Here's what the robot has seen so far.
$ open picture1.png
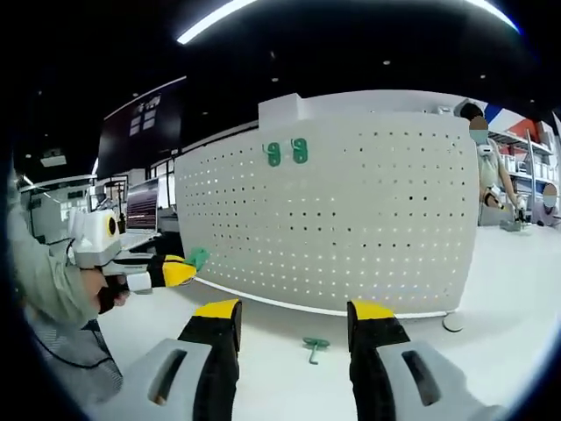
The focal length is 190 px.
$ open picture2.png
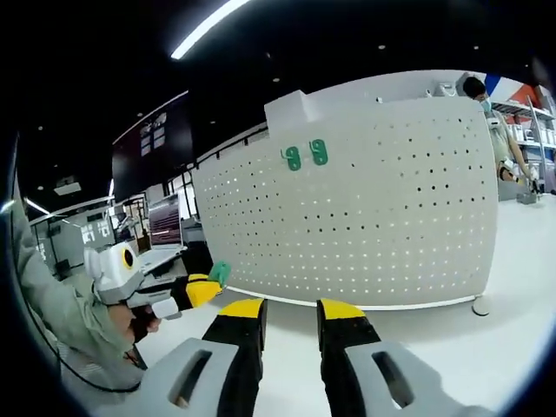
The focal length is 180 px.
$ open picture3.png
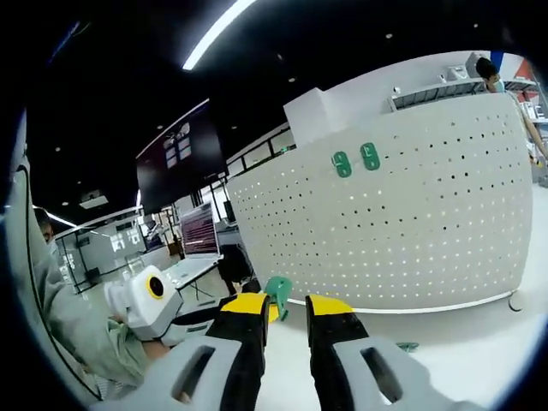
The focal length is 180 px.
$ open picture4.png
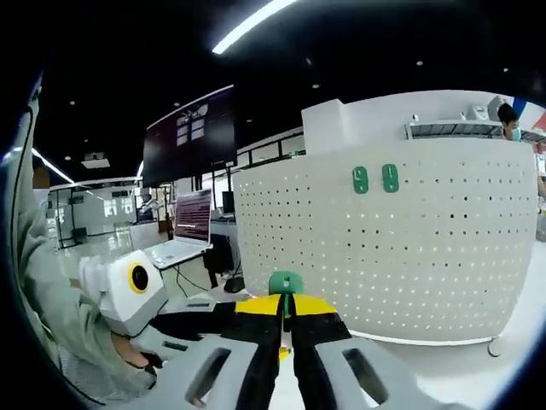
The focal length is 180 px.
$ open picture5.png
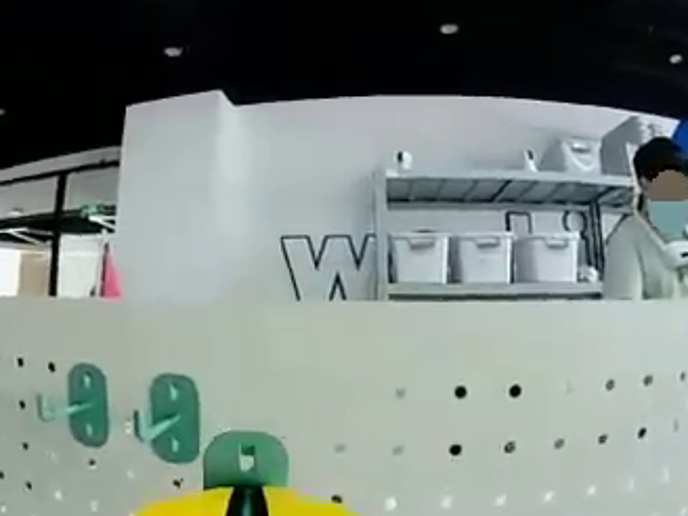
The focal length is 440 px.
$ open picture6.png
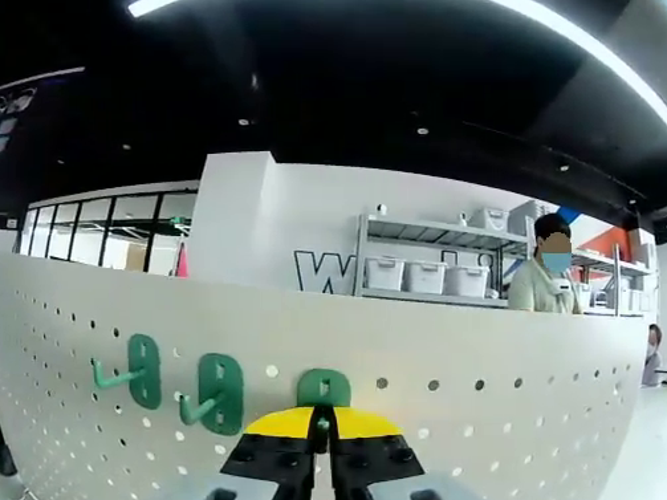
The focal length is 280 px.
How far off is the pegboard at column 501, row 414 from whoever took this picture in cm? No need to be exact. 11
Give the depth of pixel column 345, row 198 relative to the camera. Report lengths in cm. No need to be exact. 276
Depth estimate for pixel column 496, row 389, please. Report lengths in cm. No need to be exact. 11
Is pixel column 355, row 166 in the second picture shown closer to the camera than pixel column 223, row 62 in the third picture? yes
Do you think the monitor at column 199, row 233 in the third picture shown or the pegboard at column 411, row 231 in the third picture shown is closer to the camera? pegboard
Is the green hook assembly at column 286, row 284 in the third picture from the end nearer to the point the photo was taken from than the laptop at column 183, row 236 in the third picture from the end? yes
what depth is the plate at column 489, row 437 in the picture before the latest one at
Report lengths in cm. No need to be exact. 18
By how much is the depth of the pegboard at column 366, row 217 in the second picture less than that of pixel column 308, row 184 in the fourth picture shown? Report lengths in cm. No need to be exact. 5
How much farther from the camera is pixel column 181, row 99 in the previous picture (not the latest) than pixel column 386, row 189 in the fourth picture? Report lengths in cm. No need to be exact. 246
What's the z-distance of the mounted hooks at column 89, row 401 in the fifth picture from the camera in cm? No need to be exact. 19
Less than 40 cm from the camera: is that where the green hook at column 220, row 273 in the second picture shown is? yes
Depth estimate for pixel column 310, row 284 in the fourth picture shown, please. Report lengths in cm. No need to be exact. 36
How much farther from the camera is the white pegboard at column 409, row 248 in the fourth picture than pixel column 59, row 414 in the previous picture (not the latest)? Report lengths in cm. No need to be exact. 4
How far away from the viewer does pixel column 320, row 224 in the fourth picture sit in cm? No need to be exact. 33
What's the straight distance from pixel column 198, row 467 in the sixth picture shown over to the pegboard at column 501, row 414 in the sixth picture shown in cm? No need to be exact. 17
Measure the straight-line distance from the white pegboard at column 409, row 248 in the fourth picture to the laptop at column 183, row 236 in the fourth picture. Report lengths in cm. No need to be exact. 87
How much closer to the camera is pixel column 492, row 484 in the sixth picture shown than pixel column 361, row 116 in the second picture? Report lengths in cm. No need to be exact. 15
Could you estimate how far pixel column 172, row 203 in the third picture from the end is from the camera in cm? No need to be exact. 378
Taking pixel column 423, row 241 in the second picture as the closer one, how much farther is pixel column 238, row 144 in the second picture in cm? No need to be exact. 373
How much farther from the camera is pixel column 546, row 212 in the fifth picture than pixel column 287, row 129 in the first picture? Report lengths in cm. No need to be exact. 239
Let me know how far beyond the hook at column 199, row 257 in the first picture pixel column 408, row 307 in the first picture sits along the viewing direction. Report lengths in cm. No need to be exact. 5
